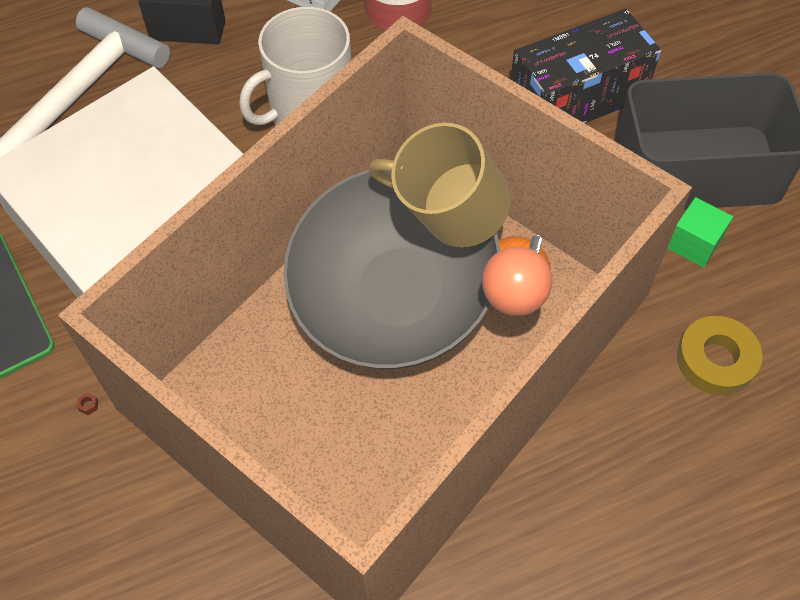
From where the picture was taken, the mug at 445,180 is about 88 centimeters away.
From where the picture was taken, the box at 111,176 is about 92 centimeters away.
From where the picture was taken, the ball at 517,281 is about 78 centimeters away.
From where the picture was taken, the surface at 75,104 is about 106 centimeters away.
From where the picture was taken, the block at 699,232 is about 92 centimeters away.
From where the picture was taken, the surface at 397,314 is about 90 centimeters away.
